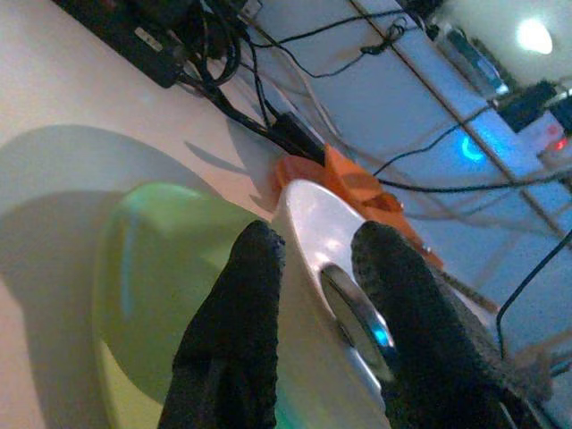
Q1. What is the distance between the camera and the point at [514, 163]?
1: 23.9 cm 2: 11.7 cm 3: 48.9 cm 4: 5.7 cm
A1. 3

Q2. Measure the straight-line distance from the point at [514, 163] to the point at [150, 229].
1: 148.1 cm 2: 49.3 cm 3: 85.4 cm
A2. 2

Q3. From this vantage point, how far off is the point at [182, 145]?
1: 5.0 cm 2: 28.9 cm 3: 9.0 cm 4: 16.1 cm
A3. 2

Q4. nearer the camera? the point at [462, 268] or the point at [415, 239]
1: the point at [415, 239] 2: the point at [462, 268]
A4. 1

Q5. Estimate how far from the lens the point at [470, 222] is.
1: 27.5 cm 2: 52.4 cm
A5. 2

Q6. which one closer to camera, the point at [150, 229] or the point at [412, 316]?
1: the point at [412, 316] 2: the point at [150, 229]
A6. 1

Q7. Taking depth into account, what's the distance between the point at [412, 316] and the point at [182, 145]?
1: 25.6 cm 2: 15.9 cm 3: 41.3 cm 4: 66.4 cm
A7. 1

